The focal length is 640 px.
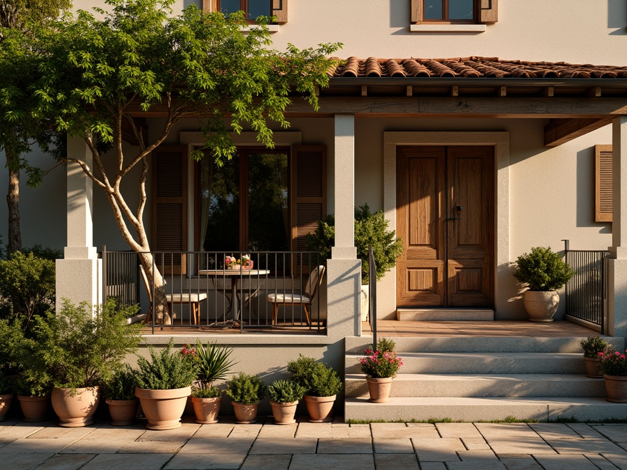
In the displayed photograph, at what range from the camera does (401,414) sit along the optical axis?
630 centimetres

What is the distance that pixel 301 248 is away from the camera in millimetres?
9049

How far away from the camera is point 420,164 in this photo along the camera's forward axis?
363 inches

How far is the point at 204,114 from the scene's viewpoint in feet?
23.9

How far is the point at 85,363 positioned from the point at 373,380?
2900 millimetres

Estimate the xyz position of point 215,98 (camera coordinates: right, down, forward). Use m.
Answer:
(-1.02, -1.42, 6.62)

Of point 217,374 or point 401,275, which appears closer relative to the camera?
point 217,374

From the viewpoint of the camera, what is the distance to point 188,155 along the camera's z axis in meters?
9.06

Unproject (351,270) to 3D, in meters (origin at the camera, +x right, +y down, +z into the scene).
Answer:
(0.42, 0.40, 7.00)

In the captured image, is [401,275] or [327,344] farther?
[401,275]

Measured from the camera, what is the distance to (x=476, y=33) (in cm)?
927

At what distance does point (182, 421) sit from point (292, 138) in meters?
4.23

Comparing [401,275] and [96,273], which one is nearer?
[96,273]

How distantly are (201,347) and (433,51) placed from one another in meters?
5.49

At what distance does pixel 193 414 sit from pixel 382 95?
4.08 m

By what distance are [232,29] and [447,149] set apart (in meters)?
3.90

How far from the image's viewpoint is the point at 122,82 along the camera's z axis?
20.3ft

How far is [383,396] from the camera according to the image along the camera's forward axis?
6395 mm

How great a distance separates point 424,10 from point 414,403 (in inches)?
230

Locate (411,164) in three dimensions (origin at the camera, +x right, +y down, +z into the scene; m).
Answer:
(1.43, -1.02, 9.21)

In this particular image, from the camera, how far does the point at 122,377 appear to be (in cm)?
655
